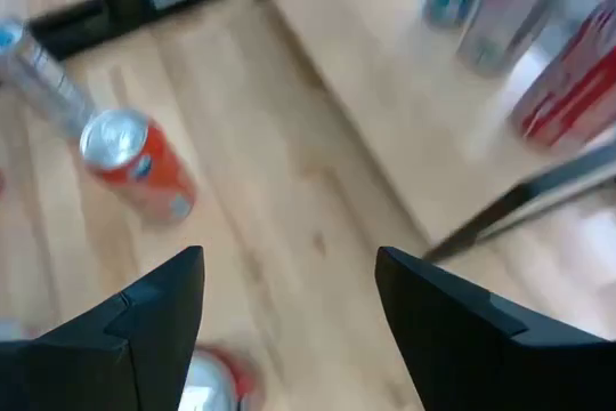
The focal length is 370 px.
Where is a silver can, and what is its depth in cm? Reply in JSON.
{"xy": [5, 49], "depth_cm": 32.1}
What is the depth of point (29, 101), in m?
0.372
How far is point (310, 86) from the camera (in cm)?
42.9
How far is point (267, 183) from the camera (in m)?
0.387
